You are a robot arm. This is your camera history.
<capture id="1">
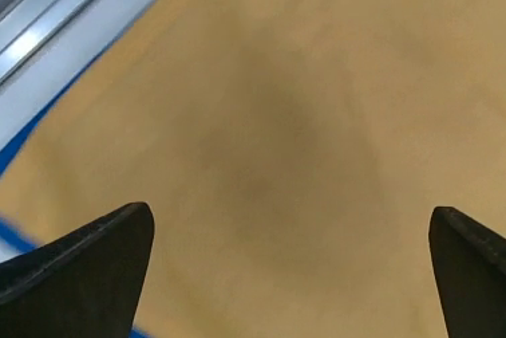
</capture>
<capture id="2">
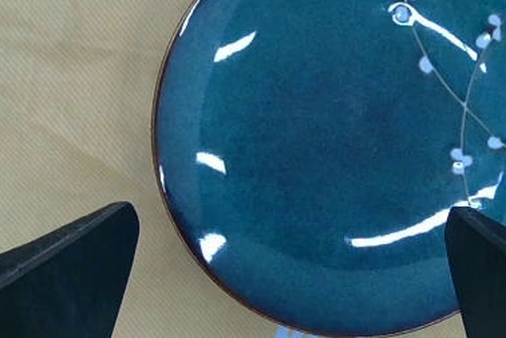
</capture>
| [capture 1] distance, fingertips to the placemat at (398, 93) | 5.2 in |
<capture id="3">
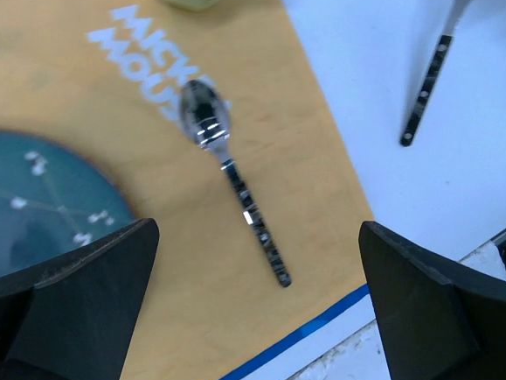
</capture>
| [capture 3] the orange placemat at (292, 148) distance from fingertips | 7.8 in |
